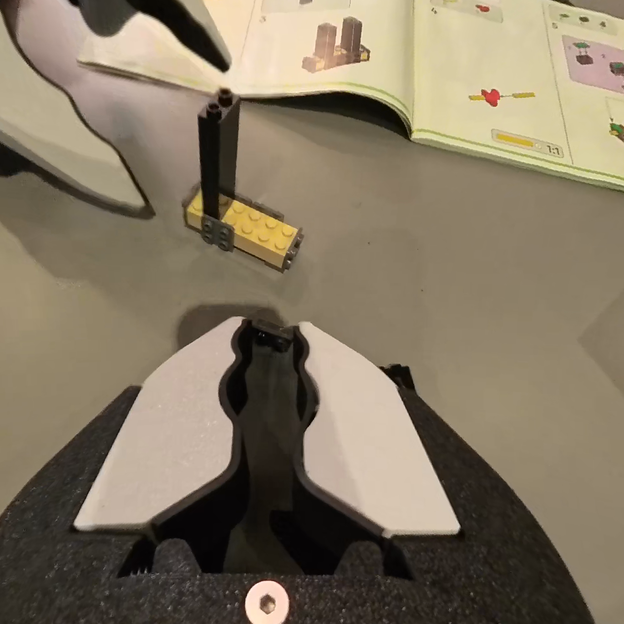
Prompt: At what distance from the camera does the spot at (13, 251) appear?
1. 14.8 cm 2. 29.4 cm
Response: 1. 14.8 cm

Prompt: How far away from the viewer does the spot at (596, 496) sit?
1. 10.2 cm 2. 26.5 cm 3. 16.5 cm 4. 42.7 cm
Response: 3. 16.5 cm

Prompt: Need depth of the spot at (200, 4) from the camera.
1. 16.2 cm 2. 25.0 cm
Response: 1. 16.2 cm

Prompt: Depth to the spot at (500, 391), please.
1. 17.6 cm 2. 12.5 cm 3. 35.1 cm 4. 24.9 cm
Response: 1. 17.6 cm

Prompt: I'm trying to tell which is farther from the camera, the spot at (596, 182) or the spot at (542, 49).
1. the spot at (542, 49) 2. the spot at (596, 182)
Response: 1. the spot at (542, 49)

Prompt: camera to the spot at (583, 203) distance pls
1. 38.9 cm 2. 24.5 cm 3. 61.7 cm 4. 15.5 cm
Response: 2. 24.5 cm

